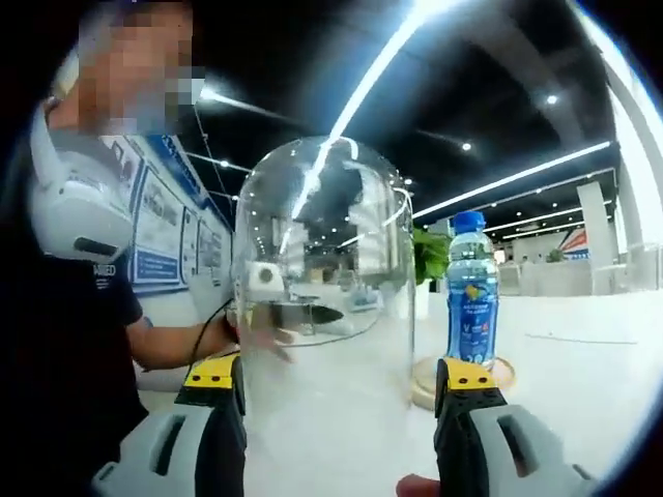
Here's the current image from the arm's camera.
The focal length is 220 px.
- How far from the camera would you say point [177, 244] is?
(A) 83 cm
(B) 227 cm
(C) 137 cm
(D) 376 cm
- (B)
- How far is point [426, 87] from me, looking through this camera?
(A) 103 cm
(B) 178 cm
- (B)
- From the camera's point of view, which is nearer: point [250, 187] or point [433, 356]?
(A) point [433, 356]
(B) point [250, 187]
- (B)
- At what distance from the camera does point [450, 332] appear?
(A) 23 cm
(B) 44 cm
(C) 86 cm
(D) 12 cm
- (A)
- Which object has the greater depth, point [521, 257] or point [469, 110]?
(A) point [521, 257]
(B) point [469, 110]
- (A)
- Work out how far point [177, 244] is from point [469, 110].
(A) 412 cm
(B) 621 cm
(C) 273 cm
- (A)
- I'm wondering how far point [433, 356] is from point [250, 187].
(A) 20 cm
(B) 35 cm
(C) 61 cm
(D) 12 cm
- (B)
